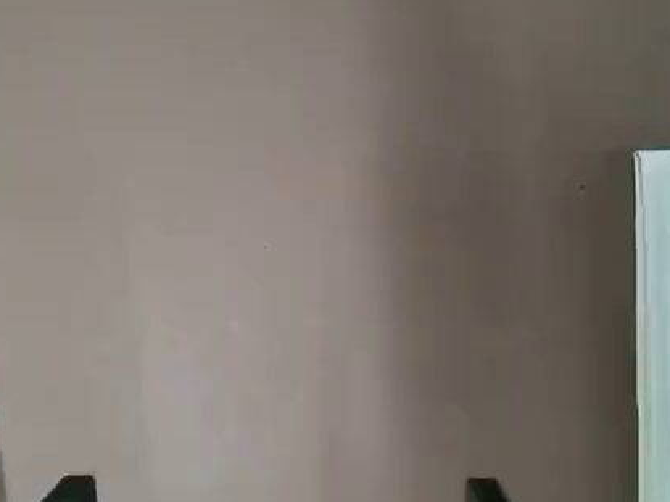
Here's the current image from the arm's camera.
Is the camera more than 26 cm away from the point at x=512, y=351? yes
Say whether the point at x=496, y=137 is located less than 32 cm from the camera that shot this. no
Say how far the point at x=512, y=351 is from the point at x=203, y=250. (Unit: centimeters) about 30.9 cm
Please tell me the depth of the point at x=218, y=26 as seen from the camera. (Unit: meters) about 0.578 m
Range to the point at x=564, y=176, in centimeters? about 59.2 cm
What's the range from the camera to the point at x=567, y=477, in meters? about 0.604 m
